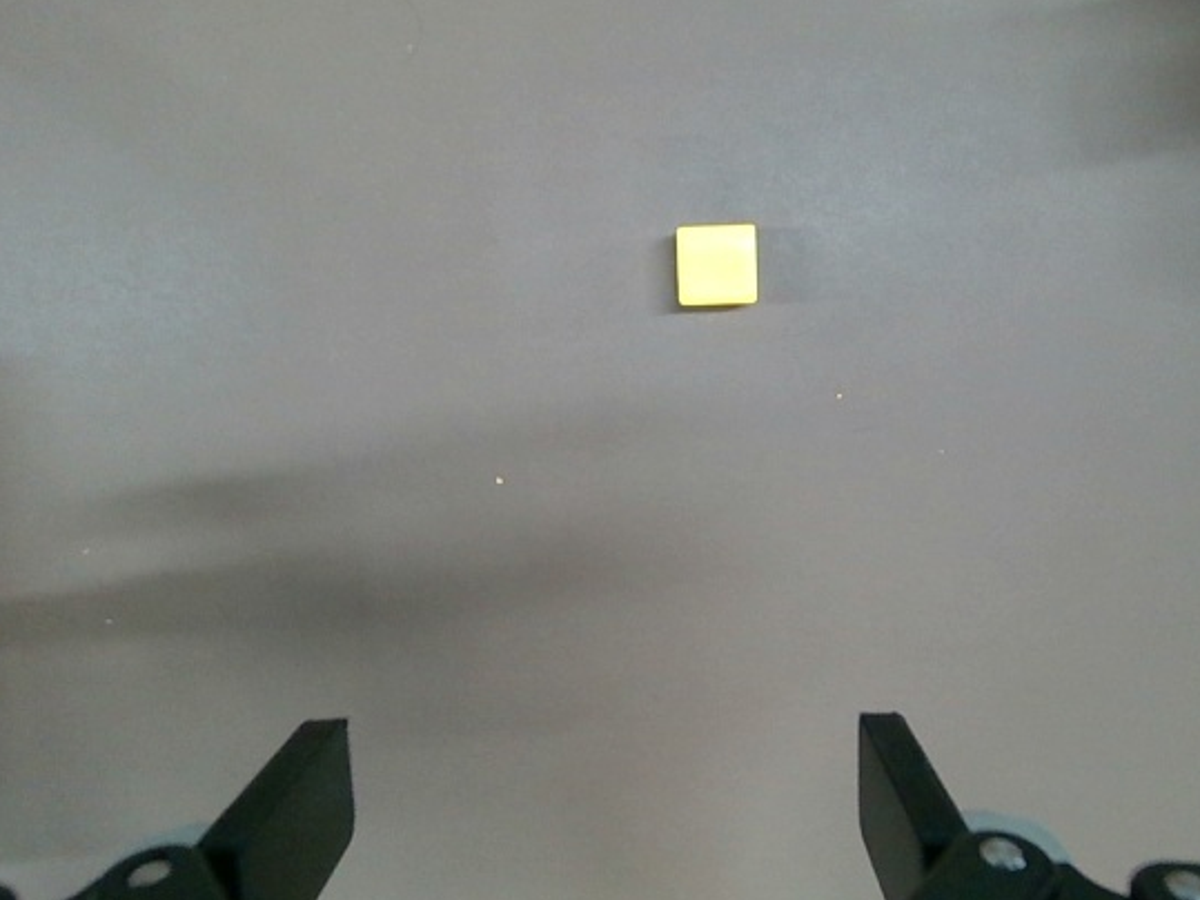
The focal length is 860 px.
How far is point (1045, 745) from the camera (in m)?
0.63
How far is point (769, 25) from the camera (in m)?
0.56
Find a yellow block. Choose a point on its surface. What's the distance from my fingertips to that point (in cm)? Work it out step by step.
Where the fingertips would meet: pixel (605, 731), depth ≈ 16.4 cm
Yellow block: pixel (713, 252), depth ≈ 54.5 cm
Forward = object depth - fingertip depth = 54.5 - 16.4 = 38.1 cm
Right of the fingertips ≈ 4.3 cm
Down from the fingertips ≈ -16.4 cm
Straight-line distance = sqrt(forward^2 + right^2 + down^2) = sqrt(38.1^2 + 4.3^2 + (-16.4)^2) = 41.7 cm
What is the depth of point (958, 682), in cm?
62.6
